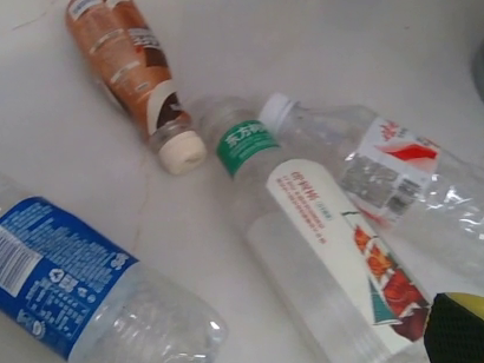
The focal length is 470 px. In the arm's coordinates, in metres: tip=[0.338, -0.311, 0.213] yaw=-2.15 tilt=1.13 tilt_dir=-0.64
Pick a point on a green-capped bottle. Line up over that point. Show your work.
Green-capped bottle: at (328, 258)
Spot straight below the gripper: below the image
Error right in the image ≈ 0.086 m
Error up in the image ≈ 0.075 m
Image right, in the arm's axes = (cos(yaw), sin(yaw)) = (cos(-2.15), sin(-2.15)) = (-0.547, -0.837)
Image up, in the arm's axes = (-sin(yaw), cos(yaw)) = (0.837, -0.547)
Move = error right × image right + error up × image up = 0.086 × (-0.547, -0.837) + 0.075 × (0.837, -0.547) = (0.016, -0.113) m
Target = tip + move = (0.338, -0.311) + (0.016, -0.113) = (0.354, -0.424) m
Distance to move = √(0.016² + (-0.113)²) = 0.114 m
Lined up before the move (within 0.02 m)? 0.114 ≥ 0.02, so no
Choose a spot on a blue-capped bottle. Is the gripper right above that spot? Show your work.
Blue-capped bottle: at (51, 288)
Spot straight below the gripper: below the image
Error right in the image ≈ -0.057 m
Error up in the image ≈ 0.060 m
Image right, in the arm's axes = (cos(yaw), sin(yaw)) = (cos(-2.15), sin(-2.15)) = (-0.547, -0.837)
Image up, in the arm's axes = (-sin(yaw), cos(yaw)) = (0.837, -0.547)
Move = error right × image right + error up × image up = -0.057 × (-0.547, -0.837) + 0.060 × (0.837, -0.547) = (0.081, 0.015) m
Target = tip + move = (0.338, -0.311) + (0.081, 0.015) = (0.419, -0.296) m
Distance to move = √(0.081² + 0.015²) = 0.082 m
Lined up (within 0.02 m)? 0.082 ≥ 0.02, so no
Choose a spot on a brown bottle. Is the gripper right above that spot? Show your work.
Brown bottle: at (125, 66)
Spot straight below the gripper: below the image
Error right in the image ≈ -0.033 m
Error up in the image ≈ 0.227 m
Image right, in the arm's axes = (cos(yaw), sin(yaw)) = (cos(-2.15), sin(-2.15)) = (-0.547, -0.837)
Image up, in the arm's axes = (-sin(yaw), cos(yaw)) = (0.837, -0.547)
Move = error right × image right + error up × image up = -0.033 × (-0.547, -0.837) + 0.227 × (0.837, -0.547) = (0.208, -0.097) m
Target = tip + move = (0.338, -0.311) + (0.208, -0.097) = (0.546, -0.408) m
Distance to move = √(0.208² + (-0.097)²) = 0.230 m
Lined up (within 0.02 m)? 0.230 ≥ 0.02, so no
